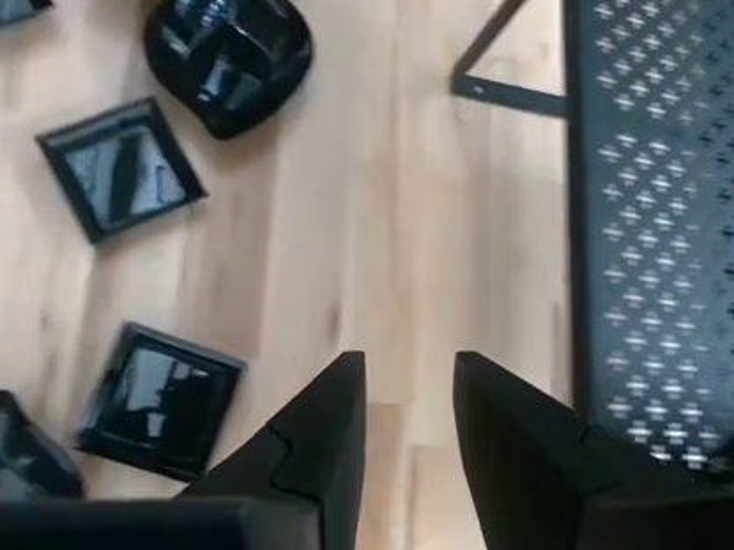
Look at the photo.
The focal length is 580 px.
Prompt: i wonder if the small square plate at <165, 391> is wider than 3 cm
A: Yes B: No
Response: A: Yes

